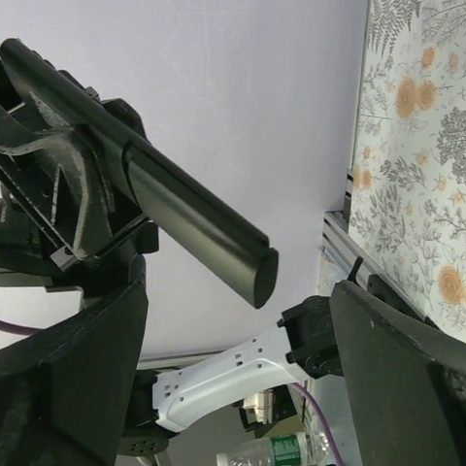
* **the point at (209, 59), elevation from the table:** 207 mm.
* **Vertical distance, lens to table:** 274 mm.
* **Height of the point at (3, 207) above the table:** 397 mm.
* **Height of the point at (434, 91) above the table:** 0 mm.
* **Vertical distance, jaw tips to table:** 254 mm.
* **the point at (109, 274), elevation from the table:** 331 mm.
